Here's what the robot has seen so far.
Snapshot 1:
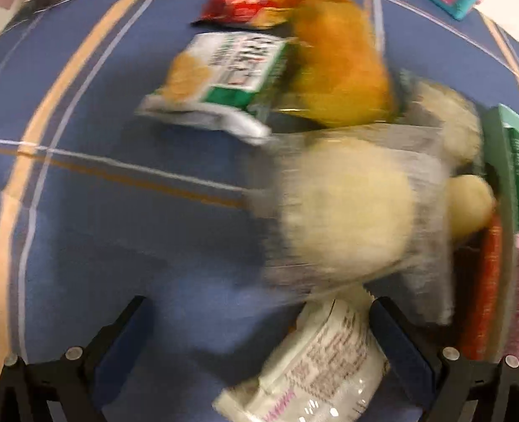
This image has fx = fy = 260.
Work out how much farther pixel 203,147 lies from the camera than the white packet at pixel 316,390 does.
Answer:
Around 4.4 cm deeper.
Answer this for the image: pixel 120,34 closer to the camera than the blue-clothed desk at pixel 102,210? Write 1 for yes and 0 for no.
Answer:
0
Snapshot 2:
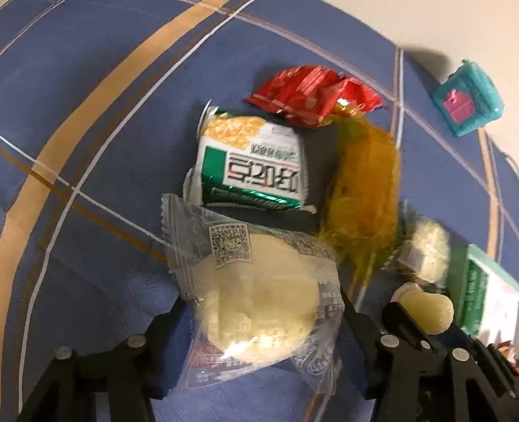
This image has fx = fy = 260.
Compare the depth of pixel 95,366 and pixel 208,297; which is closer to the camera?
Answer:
pixel 95,366
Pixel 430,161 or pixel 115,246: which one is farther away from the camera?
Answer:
The farther one is pixel 430,161.
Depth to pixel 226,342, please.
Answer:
That's 8.4 cm.
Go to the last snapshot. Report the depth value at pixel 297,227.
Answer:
I'd say 14.5 cm.
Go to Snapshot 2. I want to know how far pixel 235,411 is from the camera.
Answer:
Close to 10.5 cm.
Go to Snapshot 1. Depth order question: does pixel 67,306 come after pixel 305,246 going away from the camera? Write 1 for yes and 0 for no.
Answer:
1
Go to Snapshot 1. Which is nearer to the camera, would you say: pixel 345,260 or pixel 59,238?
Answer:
I'd say pixel 345,260.
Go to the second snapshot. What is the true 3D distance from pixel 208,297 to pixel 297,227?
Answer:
My estimate is 7.3 cm.
